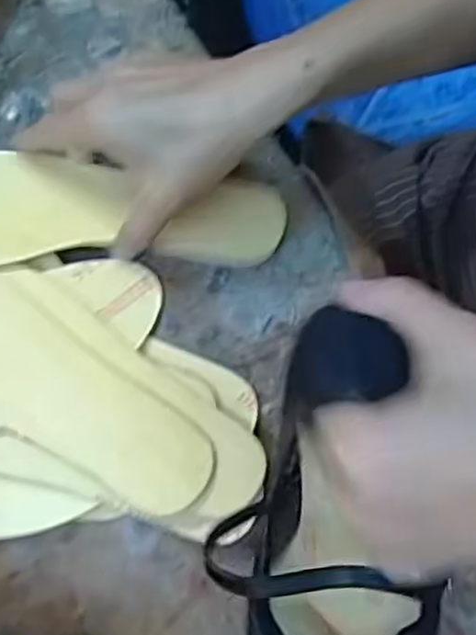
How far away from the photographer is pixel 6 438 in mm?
379

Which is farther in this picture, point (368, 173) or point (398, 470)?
point (368, 173)

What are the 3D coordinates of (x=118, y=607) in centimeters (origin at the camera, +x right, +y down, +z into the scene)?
(-6.5, 15.8, 38.8)

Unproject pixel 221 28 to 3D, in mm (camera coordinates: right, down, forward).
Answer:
(-28, -493, 1231)

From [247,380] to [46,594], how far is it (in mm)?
161

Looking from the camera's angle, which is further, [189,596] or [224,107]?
[189,596]

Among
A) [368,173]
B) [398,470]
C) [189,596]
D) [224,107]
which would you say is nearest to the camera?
[398,470]

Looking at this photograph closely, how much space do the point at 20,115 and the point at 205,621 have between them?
316mm

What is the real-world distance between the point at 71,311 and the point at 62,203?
0.06 metres

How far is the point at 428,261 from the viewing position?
0.48 meters

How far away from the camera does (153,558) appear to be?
1.276 feet

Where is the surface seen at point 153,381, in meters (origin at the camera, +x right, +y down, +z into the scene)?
(-0.046, 0.035, 0.393)

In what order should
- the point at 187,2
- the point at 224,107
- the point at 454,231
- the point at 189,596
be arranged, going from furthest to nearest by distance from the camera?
the point at 187,2
the point at 454,231
the point at 189,596
the point at 224,107

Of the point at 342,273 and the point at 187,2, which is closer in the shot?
the point at 342,273

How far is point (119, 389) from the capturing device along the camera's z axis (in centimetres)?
38.8

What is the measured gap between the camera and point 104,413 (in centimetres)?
38.3

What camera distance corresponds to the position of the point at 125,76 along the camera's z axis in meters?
0.36

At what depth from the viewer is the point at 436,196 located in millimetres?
499

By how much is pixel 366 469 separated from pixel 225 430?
164 millimetres

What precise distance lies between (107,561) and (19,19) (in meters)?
0.34

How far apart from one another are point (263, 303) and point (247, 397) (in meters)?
0.05

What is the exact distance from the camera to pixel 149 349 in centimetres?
40.2

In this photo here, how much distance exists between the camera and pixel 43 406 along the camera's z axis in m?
0.38
